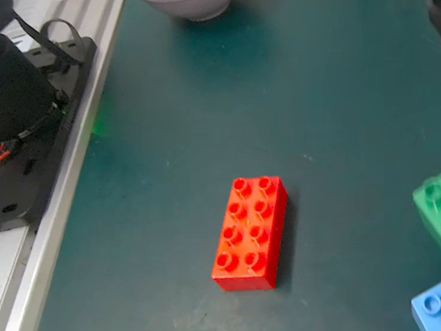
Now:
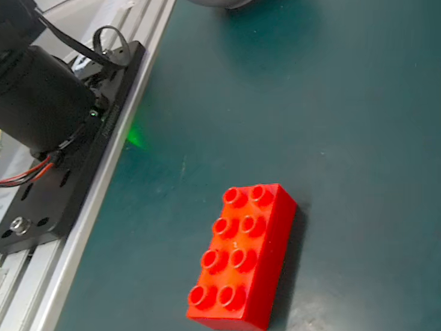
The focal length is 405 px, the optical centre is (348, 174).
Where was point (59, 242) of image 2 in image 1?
[28, 228]
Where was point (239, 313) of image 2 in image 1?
[261, 273]
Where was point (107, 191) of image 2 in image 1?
[79, 180]
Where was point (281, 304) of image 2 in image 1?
[284, 272]
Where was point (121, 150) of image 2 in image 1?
[87, 142]
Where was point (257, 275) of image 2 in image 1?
[270, 246]
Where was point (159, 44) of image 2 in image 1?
[112, 44]
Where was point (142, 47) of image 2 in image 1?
[94, 44]
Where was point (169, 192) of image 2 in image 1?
[156, 183]
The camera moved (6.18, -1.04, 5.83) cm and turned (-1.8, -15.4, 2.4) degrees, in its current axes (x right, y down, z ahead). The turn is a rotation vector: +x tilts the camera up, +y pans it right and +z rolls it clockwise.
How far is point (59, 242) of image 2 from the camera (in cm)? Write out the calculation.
Match in image 1: (28, 228)
Lens distortion: small
Without the rotation = (28, 228) rotated by (1.8, 15.4, -2.4) degrees = (179, 217)
Shift in x = 179 − 59 = 120 px
Pixels from centre = 179 − 348 = -169 px
Depth = (focal length × move right − pixels from centre × move ahead) ÷ shift = (405 × 6.18 − (-169) × 5.83) ÷ 120 = (2502.9 − (-985.27)) ÷ 120 = 3488.17 ÷ 120 = 29.1 cm
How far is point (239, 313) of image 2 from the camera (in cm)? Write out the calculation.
Match in image 1: (261, 273)
Lens distortion: small, but non-square pixels can throw off triangulation
Depth by eye ≈ 17.6 cm
